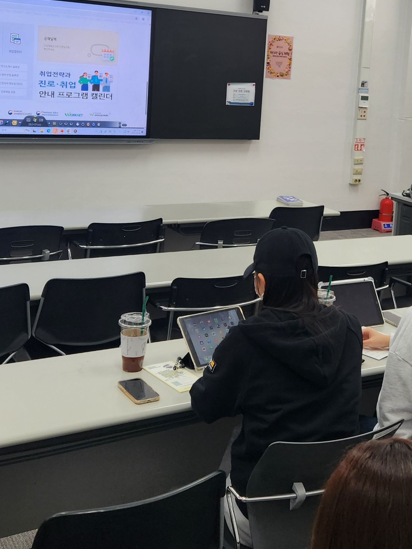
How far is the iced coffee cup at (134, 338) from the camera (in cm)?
213.8
